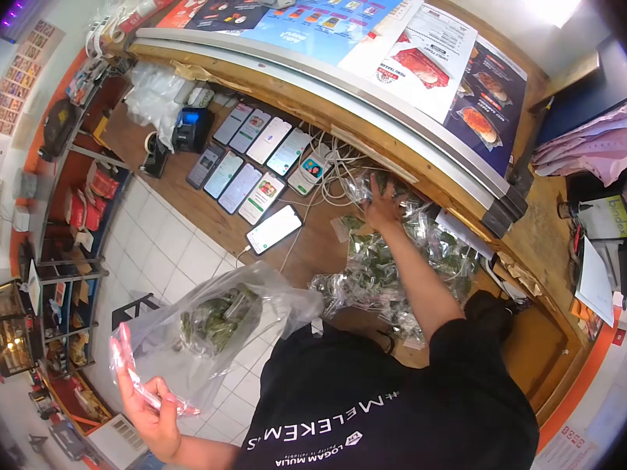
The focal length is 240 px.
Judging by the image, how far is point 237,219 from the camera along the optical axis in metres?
0.725

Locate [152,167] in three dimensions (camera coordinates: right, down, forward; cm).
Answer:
(-60.3, -25.5, 72.8)

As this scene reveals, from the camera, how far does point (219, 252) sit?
1608 millimetres

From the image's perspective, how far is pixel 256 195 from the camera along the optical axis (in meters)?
0.708

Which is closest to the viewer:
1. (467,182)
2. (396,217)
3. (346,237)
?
(467,182)

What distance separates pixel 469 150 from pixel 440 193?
7.5 centimetres

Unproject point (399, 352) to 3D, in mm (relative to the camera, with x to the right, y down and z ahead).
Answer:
(276, 371, 660)

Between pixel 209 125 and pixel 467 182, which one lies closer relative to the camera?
pixel 467 182

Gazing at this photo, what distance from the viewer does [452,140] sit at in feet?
0.855

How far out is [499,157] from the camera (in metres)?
0.270

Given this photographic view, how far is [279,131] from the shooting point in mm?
704

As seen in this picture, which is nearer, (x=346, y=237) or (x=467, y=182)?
(x=467, y=182)

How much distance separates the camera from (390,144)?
0.946ft

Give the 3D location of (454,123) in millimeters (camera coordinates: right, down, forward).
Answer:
(203, -159, 273)

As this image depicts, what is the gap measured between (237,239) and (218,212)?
0.358ft

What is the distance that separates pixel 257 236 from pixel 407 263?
7.486ft

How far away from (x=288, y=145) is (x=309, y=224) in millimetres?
252

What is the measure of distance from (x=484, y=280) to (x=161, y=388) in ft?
2.869

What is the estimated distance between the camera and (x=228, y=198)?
72.2 centimetres

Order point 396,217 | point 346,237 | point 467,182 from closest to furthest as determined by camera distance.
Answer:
point 467,182 → point 396,217 → point 346,237

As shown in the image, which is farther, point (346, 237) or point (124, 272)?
point (124, 272)

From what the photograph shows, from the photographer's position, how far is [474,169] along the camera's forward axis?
26.1 centimetres

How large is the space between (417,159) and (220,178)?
630mm
